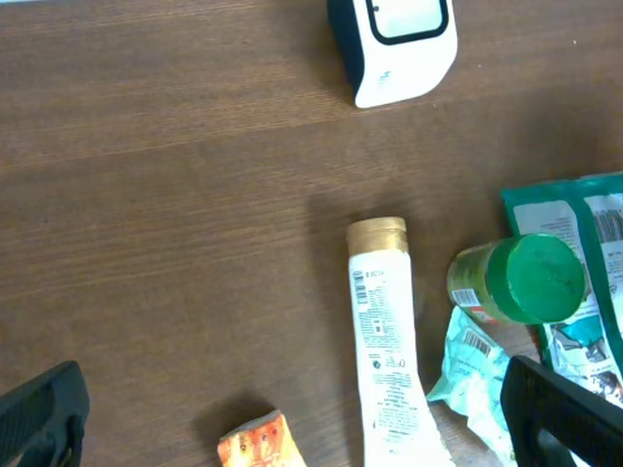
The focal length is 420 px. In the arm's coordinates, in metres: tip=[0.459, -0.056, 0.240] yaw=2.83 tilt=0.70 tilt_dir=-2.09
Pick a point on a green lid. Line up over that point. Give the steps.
Green lid: at (534, 271)
Going straight down, the gripper lands at: (239, 345)
Offset right in the picture ≈ 0.204 m
Offset up in the picture ≈ 0.055 m
Picture right, in the arm's axes = (cos(yaw), sin(yaw)) = (cos(2.83), sin(2.83)) = (-0.952, 0.307)
Picture up, in the arm's axes = (-sin(yaw), cos(yaw)) = (-0.307, -0.952)
Move = offset right × picture right + offset up × picture up = 0.204 × (-0.952, 0.307) + 0.055 × (-0.307, -0.952) = (-0.211, 0.010) m
Goal = tip + move = (0.459, -0.056) + (-0.211, 0.010) = (0.248, -0.046) m
Length of the move = √((-0.211)² + 0.010²) = 0.211 m
Already lined up (within 0.02 m)? 0.211 ≥ 0.02, so no
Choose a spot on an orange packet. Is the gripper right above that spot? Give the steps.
Orange packet: at (260, 445)
Going straight down, the gripper lands at: (239, 345)
Offset right in the picture ≈ 0.015 m
Offset up in the picture ≈ -0.069 m
Picture right, in the arm's axes = (cos(yaw), sin(yaw)) = (cos(2.83), sin(2.83)) = (-0.952, 0.307)
Picture up, in the arm's axes = (-sin(yaw), cos(yaw)) = (-0.307, -0.952)
Move = offset right × picture right + offset up × picture up = 0.015 × (-0.952, 0.307) + (-0.069) × (-0.307, -0.952) = (0.007, 0.070) m
Goal = tip + move = (0.459, -0.056) + (0.007, 0.070) = (0.466, 0.014) m
Length of the move = √(0.007² + 0.070²) = 0.070 m
Lined up (within 0.02 m)? 0.070 ≥ 0.02, so no
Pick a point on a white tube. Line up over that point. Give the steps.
White tube: at (404, 443)
Going straight down, the gripper lands at: (239, 345)
Offset right in the picture ≈ 0.119 m
Offset up in the picture ≈ -0.068 m
Picture right, in the arm's axes = (cos(yaw), sin(yaw)) = (cos(2.83), sin(2.83)) = (-0.952, 0.307)
Picture up, in the arm's axes = (-sin(yaw), cos(yaw)) = (-0.307, -0.952)
Move = offset right × picture right + offset up × picture up = 0.119 × (-0.952, 0.307) + (-0.068) × (-0.307, -0.952) = (-0.092, 0.101) m
Goal = tip + move = (0.459, -0.056) + (-0.092, 0.101) = (0.367, 0.045) m
Length of the move = √((-0.092)² + 0.101²) = 0.137 m
Already lined up (within 0.02 m)? 0.137 ≥ 0.02, so no
